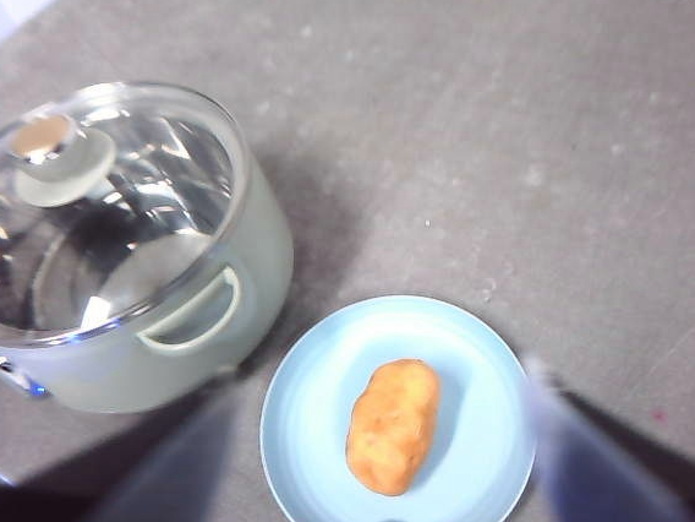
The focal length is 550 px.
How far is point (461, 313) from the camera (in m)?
0.435
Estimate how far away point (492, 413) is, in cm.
41.1
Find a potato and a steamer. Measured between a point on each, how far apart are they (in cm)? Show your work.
Potato: at (392, 425), depth ~ 36.2 cm
Steamer: at (247, 291), depth ~ 39.9 cm
Gap in the image plane ~ 13.6 cm
Depth gap = 39.9 - 36.2 = 3.7 cm
Straight-line distance = sqrt(gap in the image plane**2 + depth gap**2) = sqrt(13.6**2 + 3.7**2) = 14.1 cm
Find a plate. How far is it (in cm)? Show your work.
Position in the image: (315, 439)
Opposite edges: (396, 520), (399, 295)
Apparent size = sqrt((399 - 396)**2 + (520 - 295)**2) = 225 px
Physical size ~ 16.8 cm
Distance from the camera = focal length * physical size / apparent size = 550 * 16.8 / 225 = 41.1 cm
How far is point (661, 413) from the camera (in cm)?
39.9
